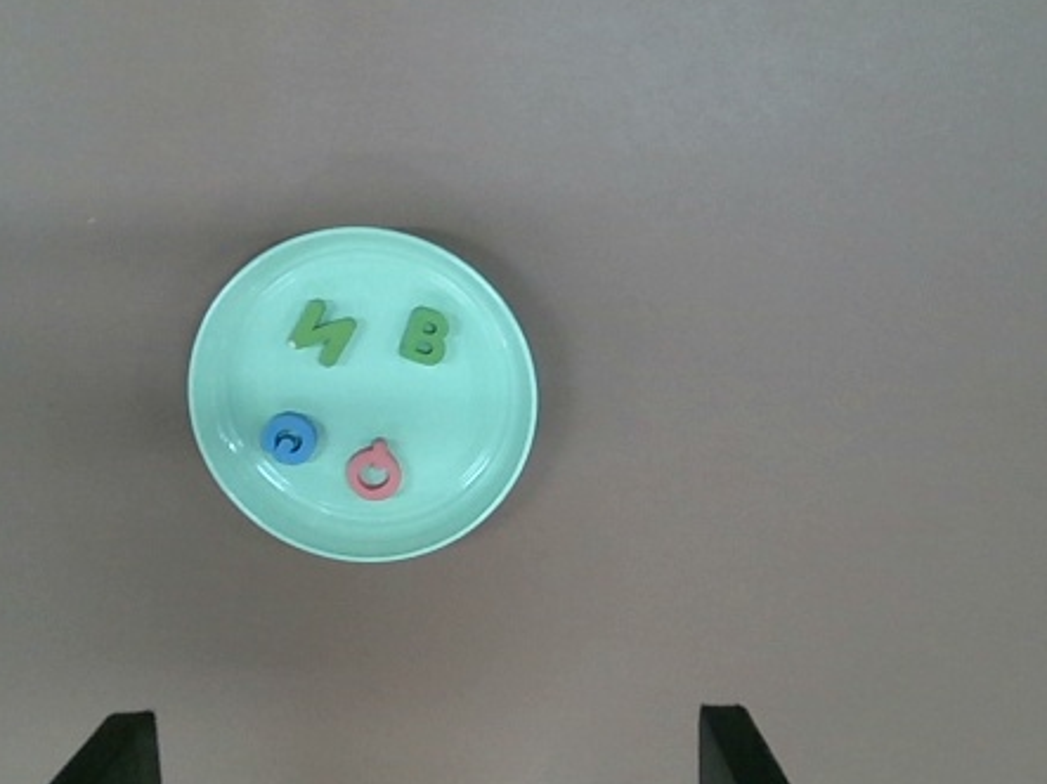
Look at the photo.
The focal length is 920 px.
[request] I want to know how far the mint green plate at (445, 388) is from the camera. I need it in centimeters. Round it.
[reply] About 54 cm.
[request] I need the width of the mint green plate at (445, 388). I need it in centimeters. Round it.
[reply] Looks like 20 cm.
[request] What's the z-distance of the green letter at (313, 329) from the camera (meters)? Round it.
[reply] The depth is 0.53 m.
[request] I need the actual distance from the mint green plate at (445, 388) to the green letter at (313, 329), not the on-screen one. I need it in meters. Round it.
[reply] Best guess: 0.08 m.
